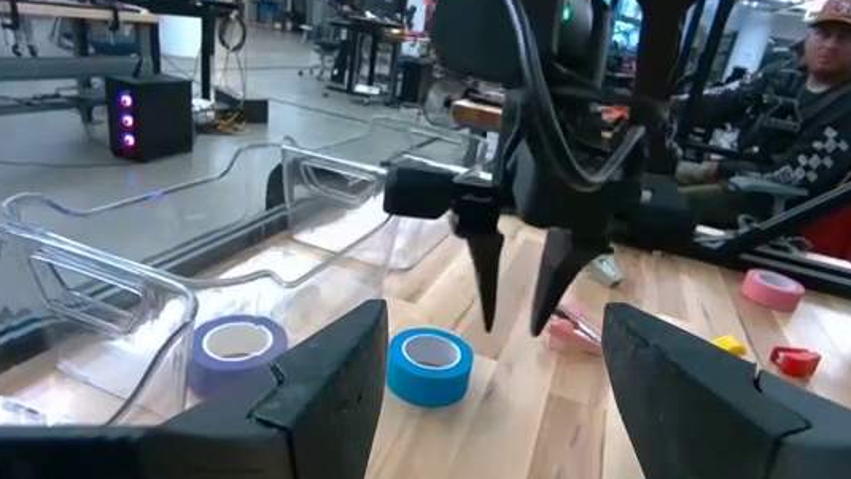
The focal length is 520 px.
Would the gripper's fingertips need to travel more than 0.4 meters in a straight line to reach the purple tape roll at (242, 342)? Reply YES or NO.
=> NO
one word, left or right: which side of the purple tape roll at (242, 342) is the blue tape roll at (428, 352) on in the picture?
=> right
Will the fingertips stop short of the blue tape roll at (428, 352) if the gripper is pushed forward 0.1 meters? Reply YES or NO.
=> YES
